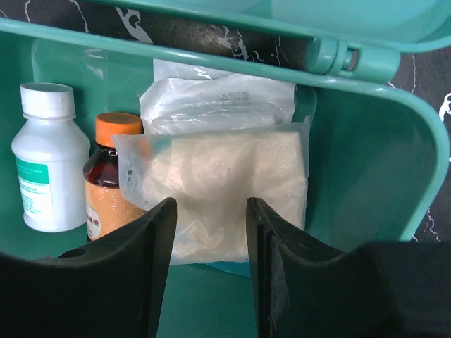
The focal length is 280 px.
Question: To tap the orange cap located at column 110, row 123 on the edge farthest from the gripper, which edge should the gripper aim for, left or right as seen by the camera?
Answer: Left.

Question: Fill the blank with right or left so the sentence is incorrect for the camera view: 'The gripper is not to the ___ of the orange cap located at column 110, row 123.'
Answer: Right.

